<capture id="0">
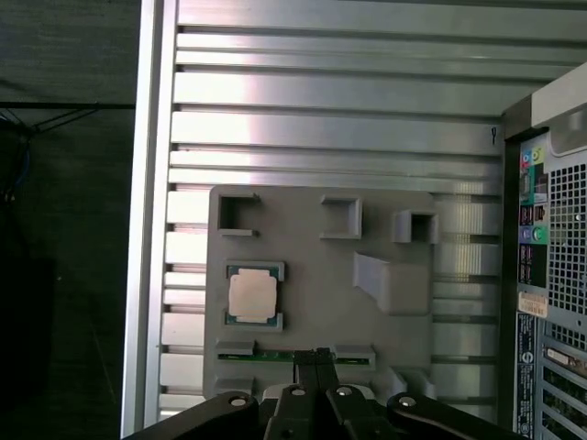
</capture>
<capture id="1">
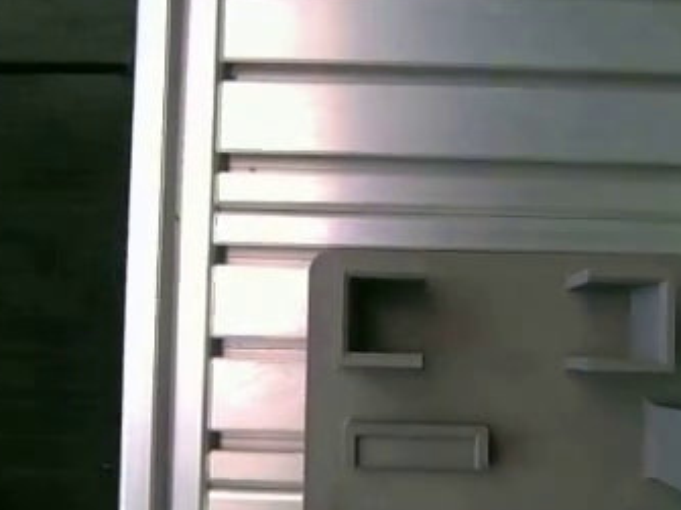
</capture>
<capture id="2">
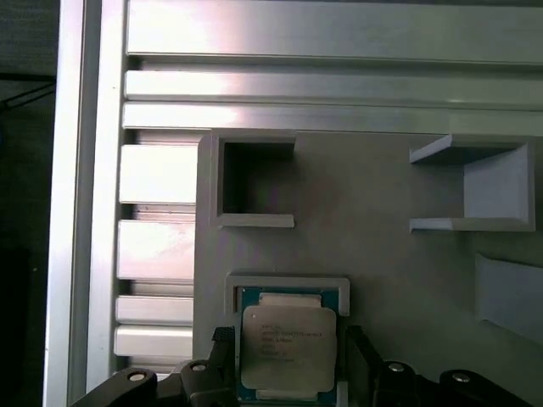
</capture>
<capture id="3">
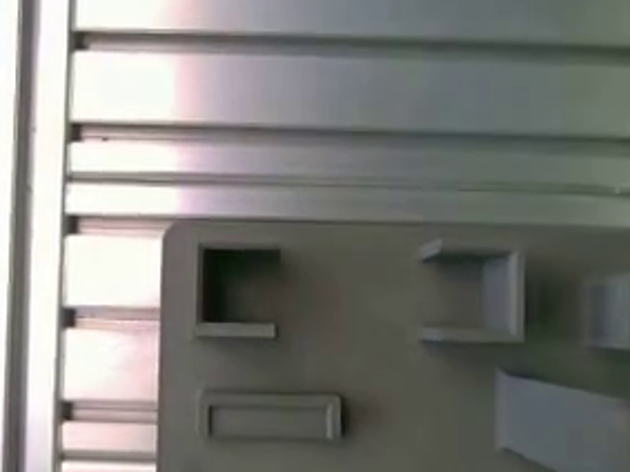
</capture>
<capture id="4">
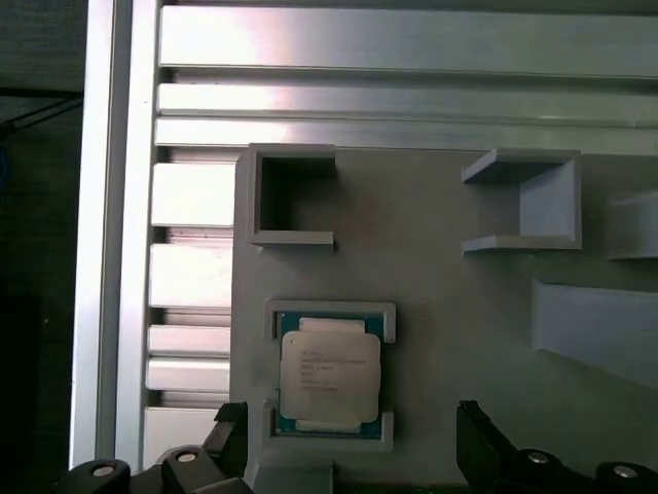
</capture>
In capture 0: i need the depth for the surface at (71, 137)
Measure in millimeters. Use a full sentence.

The camera is separated from the surface at (71, 137) by 1231mm.

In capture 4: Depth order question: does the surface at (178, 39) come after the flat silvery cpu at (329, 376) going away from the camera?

yep

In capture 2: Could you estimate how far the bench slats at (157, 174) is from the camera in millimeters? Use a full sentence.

From where the picture was taken, the bench slats at (157, 174) are about 178mm away.

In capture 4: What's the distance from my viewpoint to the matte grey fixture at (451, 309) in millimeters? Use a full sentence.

The camera sees the matte grey fixture at (451, 309) at a depth of 190mm.

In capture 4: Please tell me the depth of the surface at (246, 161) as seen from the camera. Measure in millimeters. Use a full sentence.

Looking through the camera, the surface at (246, 161) is about 194mm away.

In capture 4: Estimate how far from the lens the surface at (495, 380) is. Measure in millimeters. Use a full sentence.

From where the picture was taken, the surface at (495, 380) is about 189mm away.

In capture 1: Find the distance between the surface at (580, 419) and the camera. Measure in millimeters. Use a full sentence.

The surface at (580, 419) is at a depth of 327mm.

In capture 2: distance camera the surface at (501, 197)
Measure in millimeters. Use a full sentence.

The estimated depth of the surface at (501, 197) from the camera is 141mm.

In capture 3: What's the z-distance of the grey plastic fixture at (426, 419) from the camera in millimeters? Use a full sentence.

From the lens, the grey plastic fixture at (426, 419) is about 370mm away.

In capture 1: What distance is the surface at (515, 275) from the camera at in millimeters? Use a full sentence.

In camera coordinates, the surface at (515, 275) has a depth of 336mm.

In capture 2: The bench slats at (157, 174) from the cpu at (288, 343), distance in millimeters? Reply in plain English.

Straight-line distance, the bench slats at (157, 174) to the cpu at (288, 343): 108mm.

